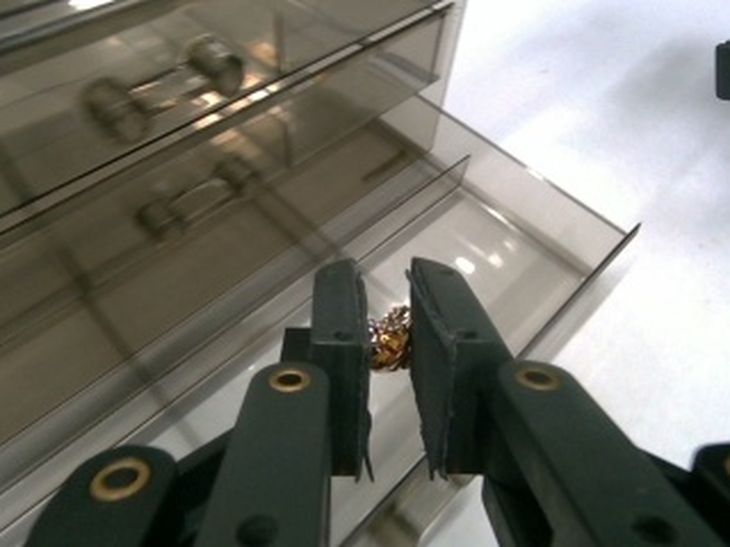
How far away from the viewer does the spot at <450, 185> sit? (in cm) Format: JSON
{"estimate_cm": 21.8}
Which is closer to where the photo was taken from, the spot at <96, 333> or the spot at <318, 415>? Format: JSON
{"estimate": "spot at <318, 415>"}
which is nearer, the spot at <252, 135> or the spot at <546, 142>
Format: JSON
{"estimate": "spot at <252, 135>"}
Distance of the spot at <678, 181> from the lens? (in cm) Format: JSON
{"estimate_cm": 23.2}
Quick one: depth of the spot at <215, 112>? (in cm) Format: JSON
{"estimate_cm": 12.3}
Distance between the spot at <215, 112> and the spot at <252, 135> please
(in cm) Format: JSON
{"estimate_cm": 1.6}
